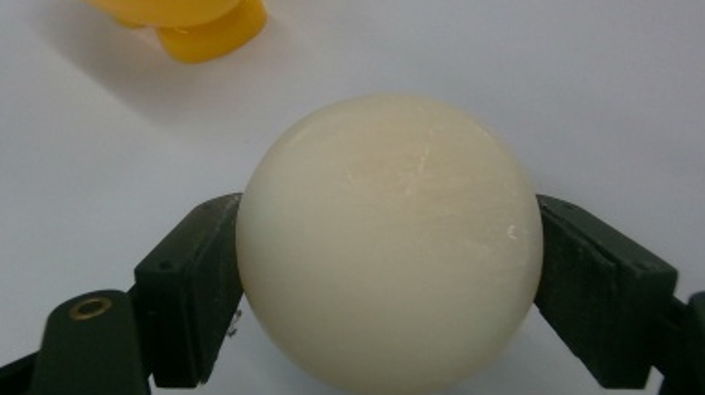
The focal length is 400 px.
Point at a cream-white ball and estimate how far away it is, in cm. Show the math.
Position in the image: (391, 221)
Opposite edges: (238, 245), (542, 245)
Size in the image = 542 - 238 = 304 px
Actual size ≈ 6.3 cm
Distance from the camera = focal length × actual size / size in the image = 400 × 6.3 / 304 = 8.3 cm
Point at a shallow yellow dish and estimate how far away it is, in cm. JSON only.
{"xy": [203, 11], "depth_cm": 15.0}
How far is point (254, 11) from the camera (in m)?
0.19
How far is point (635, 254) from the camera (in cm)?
6.9
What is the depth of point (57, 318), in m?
0.06
